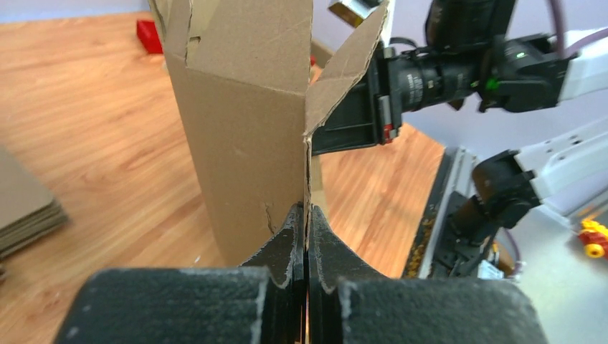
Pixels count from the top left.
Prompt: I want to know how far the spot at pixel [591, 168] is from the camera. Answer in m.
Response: 0.395 metres.

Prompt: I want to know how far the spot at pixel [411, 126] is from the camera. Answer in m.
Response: 0.746 metres.

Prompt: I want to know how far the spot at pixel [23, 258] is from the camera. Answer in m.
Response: 0.273 metres.

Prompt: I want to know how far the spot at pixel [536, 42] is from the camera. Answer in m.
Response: 0.327 metres.

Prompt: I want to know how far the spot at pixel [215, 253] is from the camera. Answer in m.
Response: 0.343 metres.

